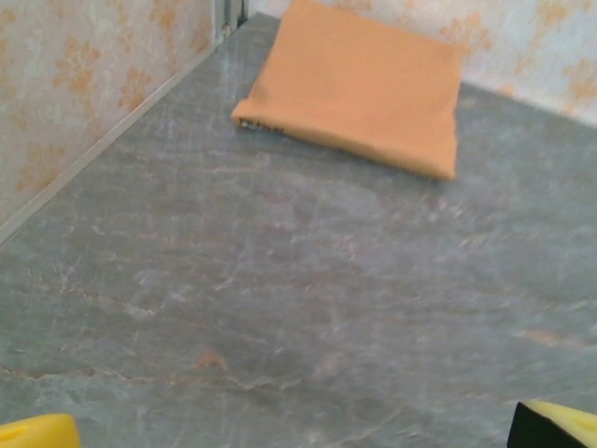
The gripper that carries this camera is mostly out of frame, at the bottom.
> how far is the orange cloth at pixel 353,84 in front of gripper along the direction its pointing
Roughly 39.0 centimetres
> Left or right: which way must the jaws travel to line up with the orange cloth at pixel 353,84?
Right
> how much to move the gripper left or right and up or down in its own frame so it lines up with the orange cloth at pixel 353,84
Right: 5.7 centimetres; up: 4.5 centimetres
